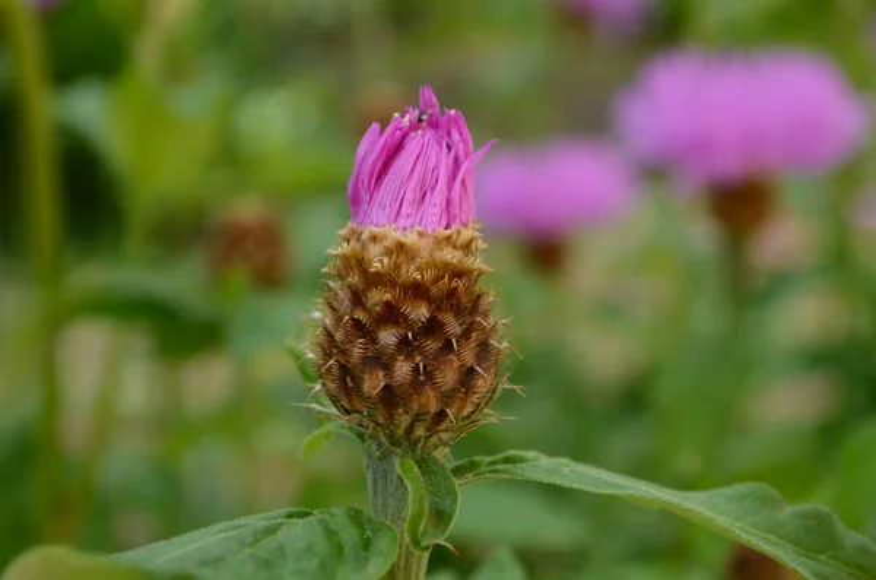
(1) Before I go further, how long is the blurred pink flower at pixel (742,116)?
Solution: 1.9 inches
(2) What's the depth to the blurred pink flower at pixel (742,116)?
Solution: 12.8 inches
